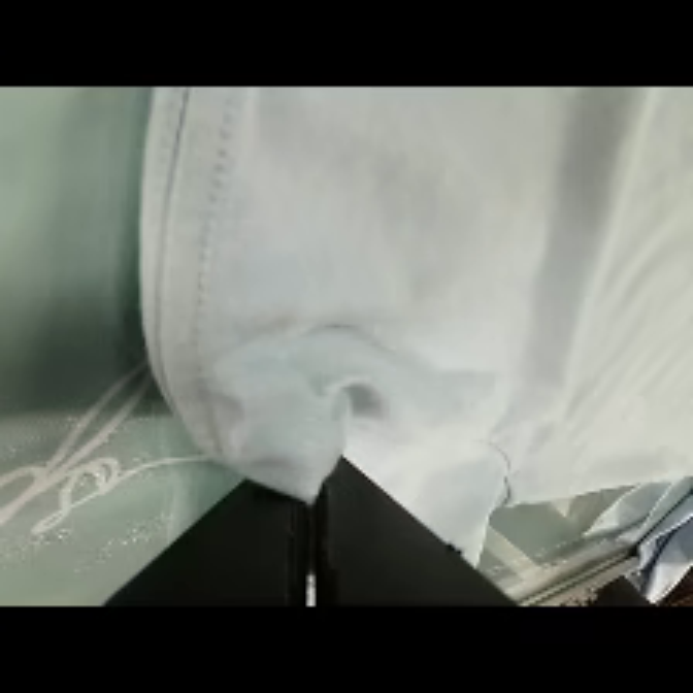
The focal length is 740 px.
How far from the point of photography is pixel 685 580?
80.0 cm

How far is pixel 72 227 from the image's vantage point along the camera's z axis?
11.3cm

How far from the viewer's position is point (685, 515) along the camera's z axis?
755 millimetres

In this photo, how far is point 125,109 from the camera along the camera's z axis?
0.347 ft

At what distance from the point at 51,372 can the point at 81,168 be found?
3.8cm

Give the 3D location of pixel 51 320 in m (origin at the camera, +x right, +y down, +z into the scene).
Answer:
(-0.044, -0.006, 0.121)

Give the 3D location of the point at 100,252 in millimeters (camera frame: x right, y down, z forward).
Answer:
(-35, -17, 118)

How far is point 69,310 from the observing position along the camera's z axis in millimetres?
122

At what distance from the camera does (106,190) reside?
0.367 feet

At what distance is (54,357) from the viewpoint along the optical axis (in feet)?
0.414

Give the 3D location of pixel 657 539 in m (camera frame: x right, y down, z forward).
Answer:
(0.343, 0.186, 0.762)

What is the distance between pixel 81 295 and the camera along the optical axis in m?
0.121

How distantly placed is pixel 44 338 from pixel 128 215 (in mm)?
25

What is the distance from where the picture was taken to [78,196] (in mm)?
110
